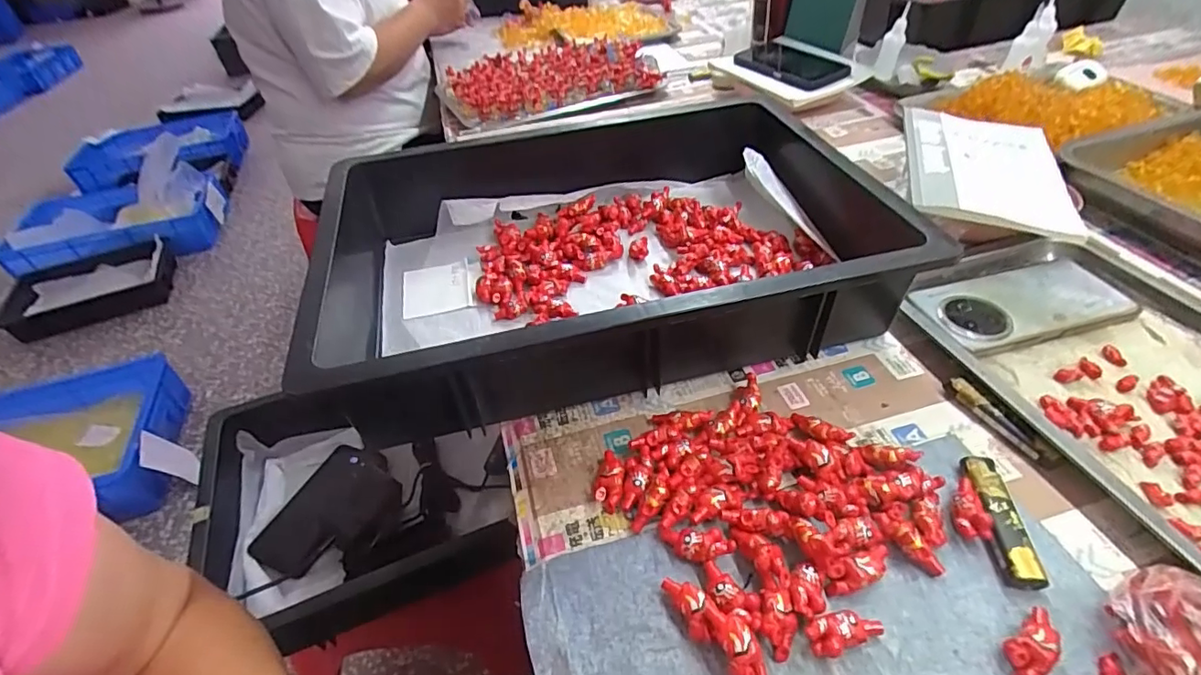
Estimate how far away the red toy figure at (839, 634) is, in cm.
28.8
